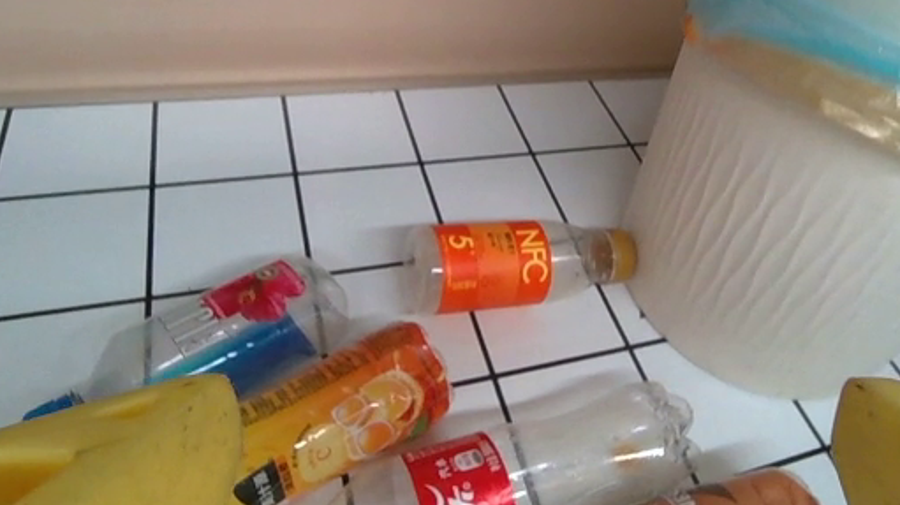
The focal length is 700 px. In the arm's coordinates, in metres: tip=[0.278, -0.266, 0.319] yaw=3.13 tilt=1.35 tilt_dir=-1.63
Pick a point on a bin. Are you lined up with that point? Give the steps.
Bin: at (795, 224)
Where the gripper would land if it went straight down: below the picture
Gap right in the picture ~ 0.176 m
Gap up in the picture ~ 0.214 m
Picture right, in the arm's axes = (cos(yaw), sin(yaw)) = (cos(3.13), sin(3.13)) = (-1.000, 0.012)
Picture up, in the arm's axes = (-sin(yaw), cos(yaw)) = (-0.012, -1.000)
Move = gap right * picture right + gap up * picture up = 0.176 * (-1.000, 0.012) + 0.214 * (-0.012, -1.000) = (-0.179, -0.212) m
Goal = tip + move = (0.278, -0.266) + (-0.179, -0.212) = (0.099, -0.478) m
Length of the move = sqrt((-0.179)**2 + (-0.212)**2) = 0.277 m
Lined up (within 0.02 m)? 0.277 >= 0.02, so no
